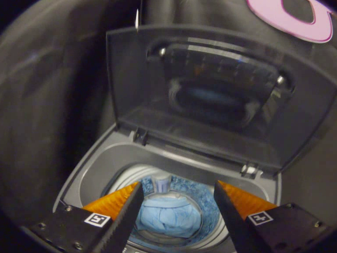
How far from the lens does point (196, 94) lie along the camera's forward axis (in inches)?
7.83

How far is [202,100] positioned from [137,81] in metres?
0.111

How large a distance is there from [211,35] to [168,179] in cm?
29.0

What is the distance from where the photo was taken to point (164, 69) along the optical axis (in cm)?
19.3

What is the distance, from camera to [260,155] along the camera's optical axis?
0.215 meters

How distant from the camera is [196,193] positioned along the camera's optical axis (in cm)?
25.1

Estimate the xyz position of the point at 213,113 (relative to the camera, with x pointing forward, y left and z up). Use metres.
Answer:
(0.207, -0.067, 0.022)

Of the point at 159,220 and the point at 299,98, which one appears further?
the point at 159,220

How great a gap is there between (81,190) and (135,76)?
249 millimetres

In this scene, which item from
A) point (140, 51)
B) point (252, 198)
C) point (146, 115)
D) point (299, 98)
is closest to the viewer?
point (252, 198)

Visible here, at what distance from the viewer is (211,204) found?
0.742 feet

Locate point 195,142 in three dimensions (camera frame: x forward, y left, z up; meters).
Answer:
(0.251, -0.047, -0.032)

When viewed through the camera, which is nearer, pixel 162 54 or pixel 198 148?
pixel 162 54

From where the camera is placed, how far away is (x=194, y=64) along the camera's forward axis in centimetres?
17.2

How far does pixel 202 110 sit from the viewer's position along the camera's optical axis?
0.211 m

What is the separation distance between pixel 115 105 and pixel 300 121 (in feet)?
1.102

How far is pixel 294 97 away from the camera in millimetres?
137
